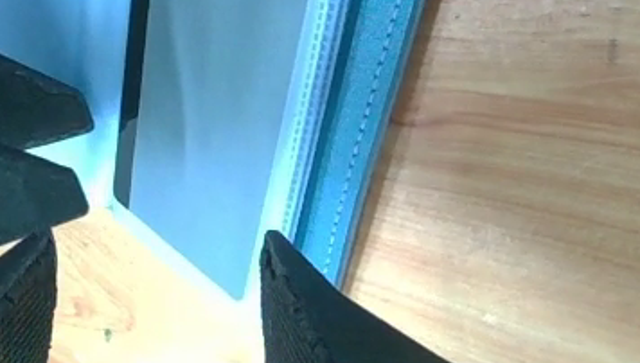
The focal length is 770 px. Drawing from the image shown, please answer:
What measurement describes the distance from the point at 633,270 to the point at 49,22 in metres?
0.147

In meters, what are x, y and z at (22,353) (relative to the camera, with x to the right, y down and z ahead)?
(-0.045, 0.026, 0.112)

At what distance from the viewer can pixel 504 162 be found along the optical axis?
15.2 cm

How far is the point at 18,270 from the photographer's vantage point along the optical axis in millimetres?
113

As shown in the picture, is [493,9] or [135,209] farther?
[135,209]

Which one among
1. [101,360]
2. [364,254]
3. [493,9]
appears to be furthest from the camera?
[101,360]

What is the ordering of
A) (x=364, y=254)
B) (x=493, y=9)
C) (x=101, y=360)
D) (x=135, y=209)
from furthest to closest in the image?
(x=101, y=360)
(x=135, y=209)
(x=364, y=254)
(x=493, y=9)

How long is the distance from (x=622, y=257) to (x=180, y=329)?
0.129 m

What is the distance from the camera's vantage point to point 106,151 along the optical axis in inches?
8.07

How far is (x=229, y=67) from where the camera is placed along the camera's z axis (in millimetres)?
170

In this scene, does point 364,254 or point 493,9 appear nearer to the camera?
point 493,9

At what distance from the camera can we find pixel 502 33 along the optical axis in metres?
0.144

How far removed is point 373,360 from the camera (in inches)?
3.42

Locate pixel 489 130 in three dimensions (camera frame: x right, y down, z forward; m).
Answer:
(0.031, -0.010, 0.151)

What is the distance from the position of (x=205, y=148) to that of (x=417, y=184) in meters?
0.051

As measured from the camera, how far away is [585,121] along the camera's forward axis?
0.463ft

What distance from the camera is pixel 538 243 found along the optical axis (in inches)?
6.03

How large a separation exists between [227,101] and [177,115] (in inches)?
0.72

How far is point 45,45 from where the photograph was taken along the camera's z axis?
0.200 m

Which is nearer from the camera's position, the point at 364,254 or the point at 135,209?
the point at 364,254

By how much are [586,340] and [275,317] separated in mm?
65

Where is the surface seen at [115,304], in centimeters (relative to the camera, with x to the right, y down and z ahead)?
(-6.7, 4.0, 24.6)

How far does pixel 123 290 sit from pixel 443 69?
0.443ft
